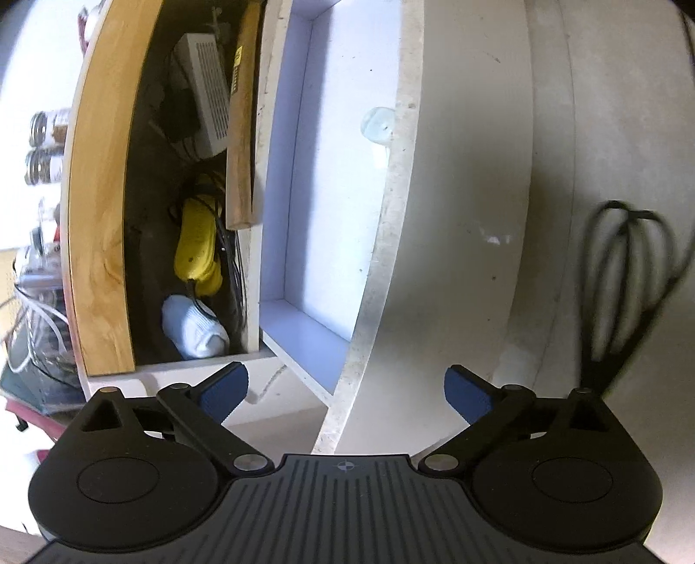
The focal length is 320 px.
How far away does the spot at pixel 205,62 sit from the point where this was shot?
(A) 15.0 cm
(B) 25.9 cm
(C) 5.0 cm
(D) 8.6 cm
(B) 25.9 cm
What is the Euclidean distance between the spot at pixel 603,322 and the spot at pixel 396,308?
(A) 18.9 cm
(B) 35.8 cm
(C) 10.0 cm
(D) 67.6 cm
(A) 18.9 cm
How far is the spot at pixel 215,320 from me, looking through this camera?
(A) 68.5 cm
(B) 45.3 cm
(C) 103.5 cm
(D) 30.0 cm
(D) 30.0 cm
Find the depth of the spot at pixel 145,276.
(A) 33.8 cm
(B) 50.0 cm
(A) 33.8 cm
